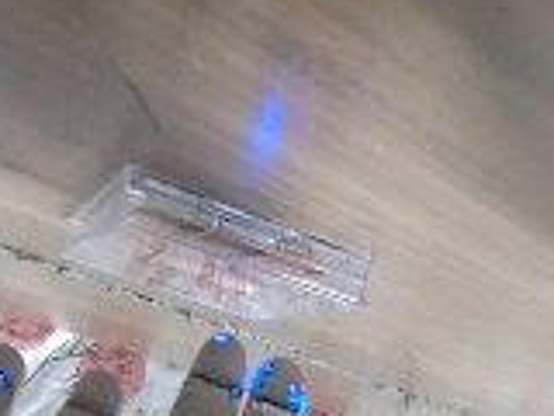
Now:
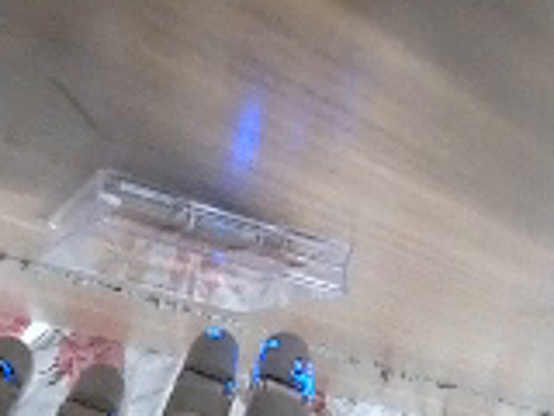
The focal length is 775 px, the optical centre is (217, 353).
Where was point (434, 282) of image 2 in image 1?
[474, 305]
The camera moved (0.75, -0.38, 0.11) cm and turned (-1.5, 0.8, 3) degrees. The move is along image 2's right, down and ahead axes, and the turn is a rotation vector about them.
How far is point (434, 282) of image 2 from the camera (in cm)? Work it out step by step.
Same point in image 1: (474, 305)
Lens distortion: small
With the camera's turn undone = (474, 305) rotated by (1.5, -0.8, -3) degrees = (459, 272)
Parallax in x = 459 − 434 = 25 px
Pixels from centre = 459 − 217 = 242 px
Depth = (focal length × move right − pixels from centre × move ahead) ÷ parallax = (775 × 0.75 − 242 × 0.11) ÷ 25 = (581.25 − 26.62) ÷ 25 = 554.63 ÷ 25 = 22.2 cm
